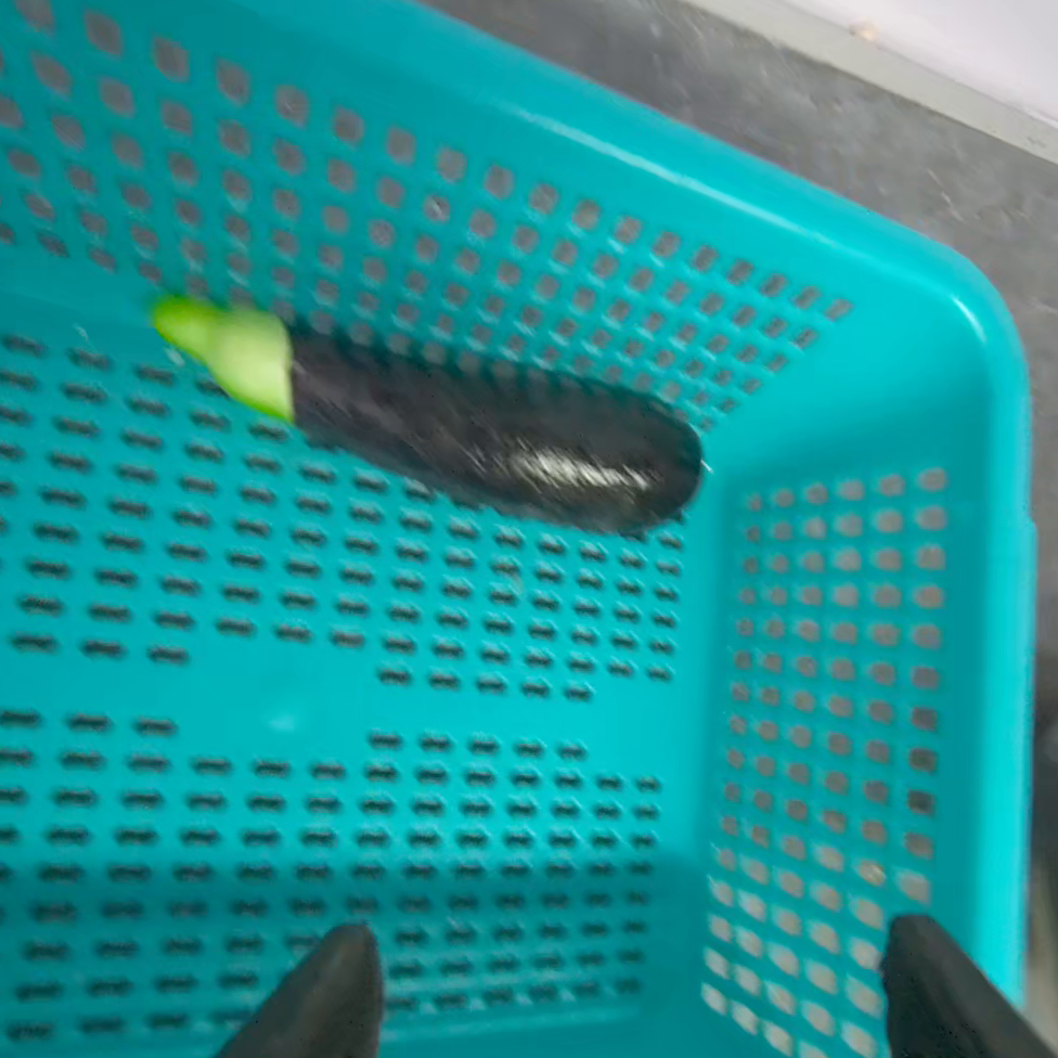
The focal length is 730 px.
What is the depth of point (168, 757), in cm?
20.0
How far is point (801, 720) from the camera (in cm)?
23.5
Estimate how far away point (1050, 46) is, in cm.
36.3
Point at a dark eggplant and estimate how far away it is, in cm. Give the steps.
Position in the image: (515, 437)
Endpoints: (211, 370), (700, 480)
Apparent size = sqrt((700 - 211)**2 + (480 - 370)**2) = 501 px
Real size ~ 14.3 cm
Depth = focal length * real size / apparent size = 730 * 14.3 / 501 = 20.8 cm
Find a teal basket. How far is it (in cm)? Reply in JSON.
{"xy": [53, 694], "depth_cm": 19.1}
